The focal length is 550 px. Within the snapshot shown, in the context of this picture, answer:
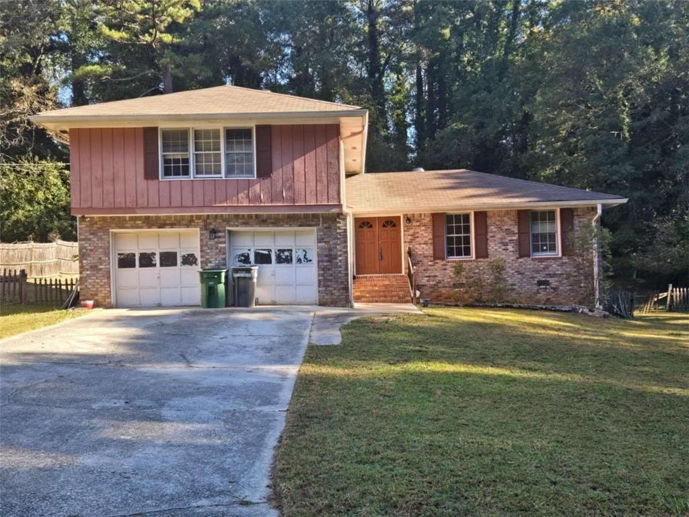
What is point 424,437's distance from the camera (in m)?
4.86

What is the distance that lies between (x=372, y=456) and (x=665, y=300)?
69.1 feet

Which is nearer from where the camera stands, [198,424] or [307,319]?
[198,424]

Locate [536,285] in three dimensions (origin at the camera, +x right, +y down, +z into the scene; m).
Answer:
(6.04, 0.84, 17.36)

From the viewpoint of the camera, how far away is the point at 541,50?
98.0 feet

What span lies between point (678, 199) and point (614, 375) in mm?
20559

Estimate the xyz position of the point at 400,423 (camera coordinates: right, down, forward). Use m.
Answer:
(0.53, 1.57, 5.25)

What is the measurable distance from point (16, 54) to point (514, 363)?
29464 mm

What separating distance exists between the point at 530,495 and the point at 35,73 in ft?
113

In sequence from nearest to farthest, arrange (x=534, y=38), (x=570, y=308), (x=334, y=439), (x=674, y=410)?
1. (x=334, y=439)
2. (x=674, y=410)
3. (x=570, y=308)
4. (x=534, y=38)

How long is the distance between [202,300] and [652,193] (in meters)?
21.1

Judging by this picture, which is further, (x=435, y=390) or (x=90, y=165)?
(x=90, y=165)

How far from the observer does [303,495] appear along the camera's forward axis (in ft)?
12.3

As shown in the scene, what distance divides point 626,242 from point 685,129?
17.8ft

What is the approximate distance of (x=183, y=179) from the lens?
13.9 m

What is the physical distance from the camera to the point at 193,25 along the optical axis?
31938 millimetres

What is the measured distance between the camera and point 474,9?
35.7 metres

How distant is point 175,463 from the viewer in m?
4.41

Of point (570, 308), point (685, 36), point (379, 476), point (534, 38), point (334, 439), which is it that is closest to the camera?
point (379, 476)

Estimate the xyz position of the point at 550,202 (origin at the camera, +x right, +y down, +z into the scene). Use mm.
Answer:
(6273, -1714, 16844)

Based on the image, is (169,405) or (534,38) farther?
(534,38)

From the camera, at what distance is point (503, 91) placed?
31.0 metres

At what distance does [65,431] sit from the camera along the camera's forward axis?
5172 millimetres
